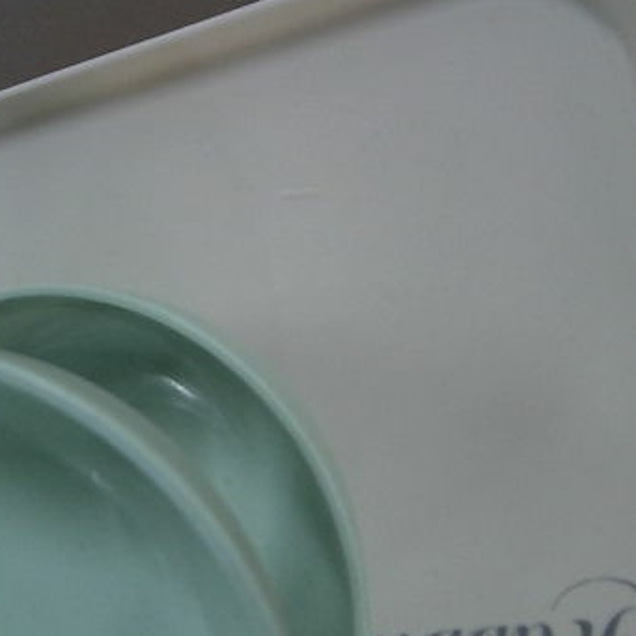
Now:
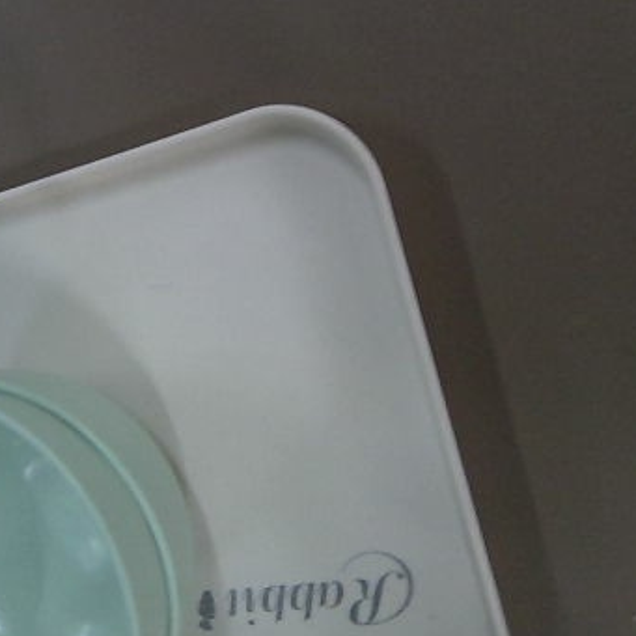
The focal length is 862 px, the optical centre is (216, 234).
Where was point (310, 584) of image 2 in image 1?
[501, 629]
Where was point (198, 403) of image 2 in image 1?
[346, 363]
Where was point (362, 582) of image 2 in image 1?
[583, 625]
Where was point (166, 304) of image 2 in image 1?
[308, 221]
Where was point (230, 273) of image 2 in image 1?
[407, 172]
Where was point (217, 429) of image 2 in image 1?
[372, 400]
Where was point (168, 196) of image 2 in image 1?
[322, 67]
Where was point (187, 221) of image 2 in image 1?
[348, 100]
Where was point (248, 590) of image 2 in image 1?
out of view
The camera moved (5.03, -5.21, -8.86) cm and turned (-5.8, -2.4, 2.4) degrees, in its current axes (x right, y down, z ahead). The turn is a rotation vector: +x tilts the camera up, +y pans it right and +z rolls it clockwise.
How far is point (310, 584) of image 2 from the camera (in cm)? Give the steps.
In image 1: (501, 629)
Lens distortion: small
With the camera's turn undone = (501, 629) rotated by (5.8, 2.4, -2.4) degrees = (544, 520)
Disparity in x = 544 - 310 = 234 px
Pixels from centre = 544 - 216 = 328 px
Depth = (focal length * move right - pixels from centre * move ahead) / disparity = (862 * 5.03 - 328 * (-8.86)) / 234 = (4335.86 - (-2906.08)) / 234 = 7241.94 / 234 = 30.9 cm
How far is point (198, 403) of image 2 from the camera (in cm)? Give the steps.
In image 1: (346, 363)
Lens distortion: small
With the camera's turn undone = (346, 363) rotated by (5.8, 2.4, -2.4) degrees = (385, 269)
Disparity in x = 385 - 198 = 187 px
Pixels from centre = 385 - 216 = 169 px
Depth = (focal length * move right - pixels from centre * move ahead) / disparity = (862 * 5.03 - 169 * (-8.86)) / 187 = (4335.86 - (-1497.34)) / 187 = 5833.2 / 187 = 31.2 cm
